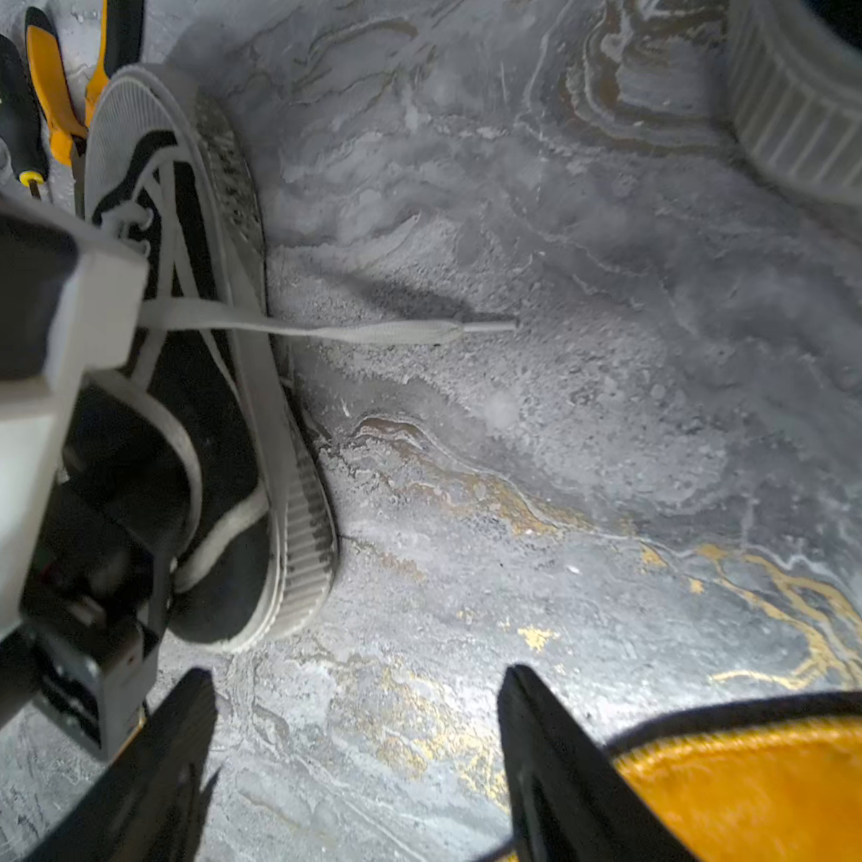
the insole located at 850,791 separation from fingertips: 12.9 centimetres
